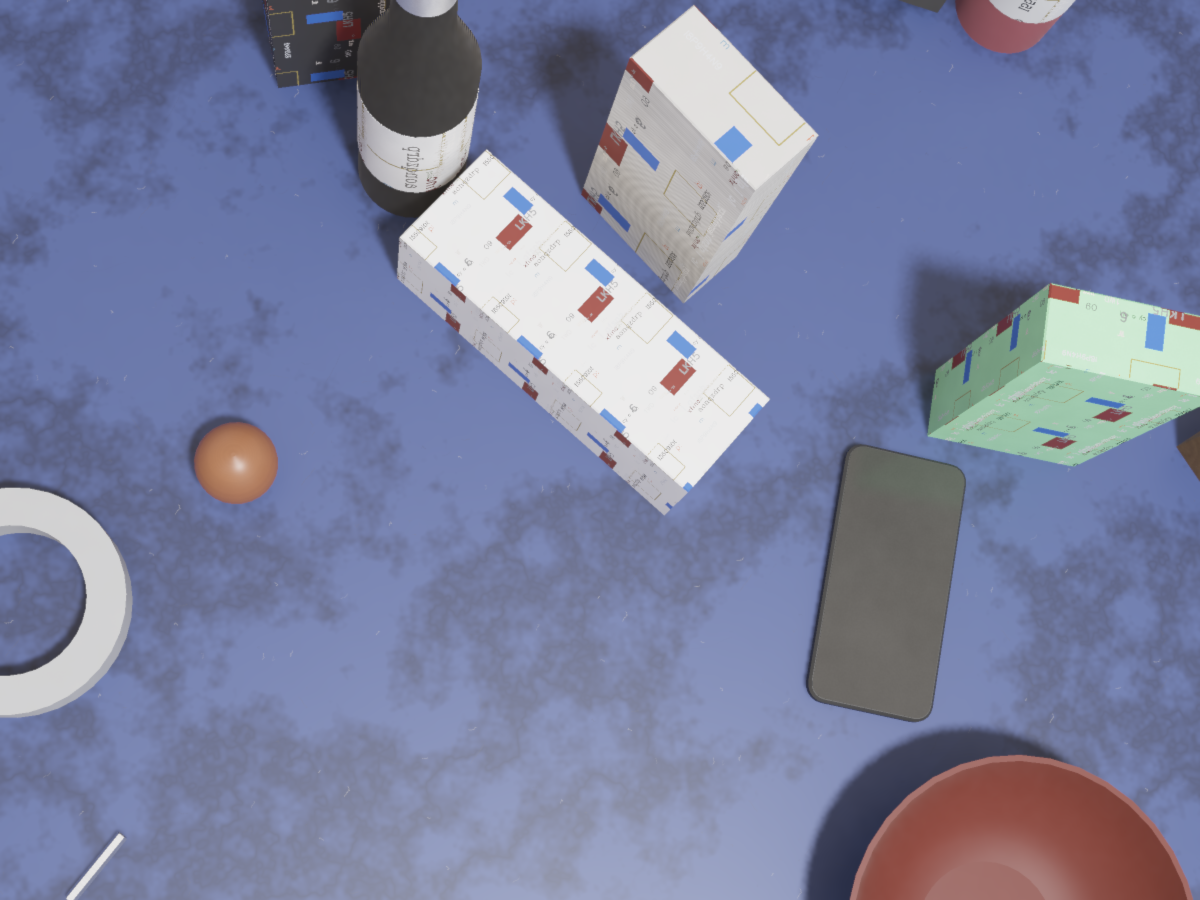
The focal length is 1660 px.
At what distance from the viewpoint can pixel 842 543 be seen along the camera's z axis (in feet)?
3.009

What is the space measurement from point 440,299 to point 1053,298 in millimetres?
318

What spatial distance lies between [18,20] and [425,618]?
402mm

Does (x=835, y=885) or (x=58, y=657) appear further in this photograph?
(x=835, y=885)

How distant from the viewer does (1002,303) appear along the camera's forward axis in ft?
3.180

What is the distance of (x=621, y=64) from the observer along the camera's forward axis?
96.8 centimetres

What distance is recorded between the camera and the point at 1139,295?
0.983 metres

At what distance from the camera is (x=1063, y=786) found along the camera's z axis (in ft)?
2.858

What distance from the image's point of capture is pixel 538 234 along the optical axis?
0.865 meters

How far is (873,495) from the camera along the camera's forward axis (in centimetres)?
92.5

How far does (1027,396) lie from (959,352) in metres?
0.081

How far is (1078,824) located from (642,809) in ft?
0.761

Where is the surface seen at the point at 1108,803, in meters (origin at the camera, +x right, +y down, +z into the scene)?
(0.264, 0.184, 0.865)

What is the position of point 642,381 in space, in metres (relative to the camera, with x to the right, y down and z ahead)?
(0.022, -0.035, 0.856)

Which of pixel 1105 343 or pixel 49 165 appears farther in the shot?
pixel 49 165

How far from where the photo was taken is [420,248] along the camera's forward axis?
854mm

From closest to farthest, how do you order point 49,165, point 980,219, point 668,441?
1. point 668,441
2. point 49,165
3. point 980,219

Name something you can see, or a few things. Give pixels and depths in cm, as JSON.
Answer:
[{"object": "phone", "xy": [886, 584], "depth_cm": 91.6}]
